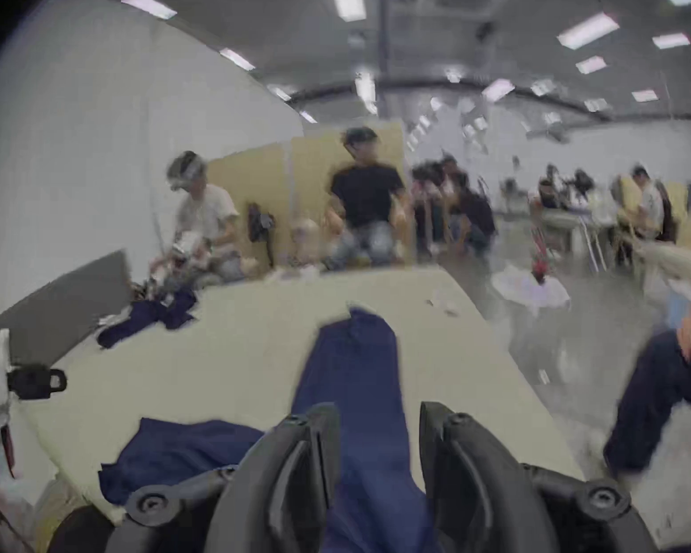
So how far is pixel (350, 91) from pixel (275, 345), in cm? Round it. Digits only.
741
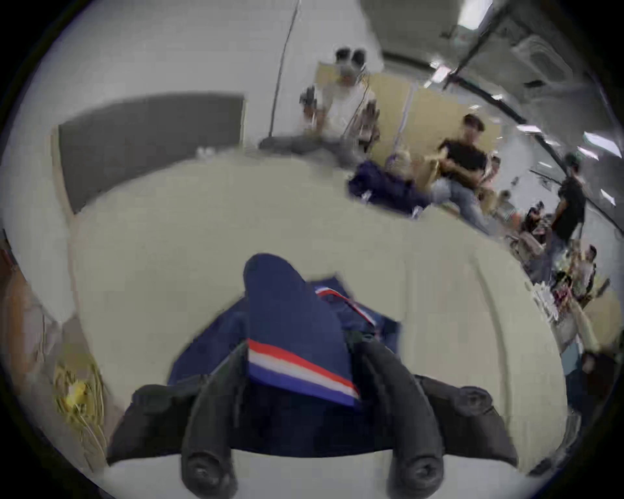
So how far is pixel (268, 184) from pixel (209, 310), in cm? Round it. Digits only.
49
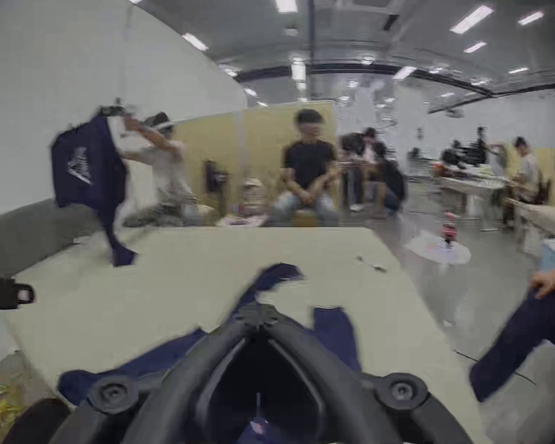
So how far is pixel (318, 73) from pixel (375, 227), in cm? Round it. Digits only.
562
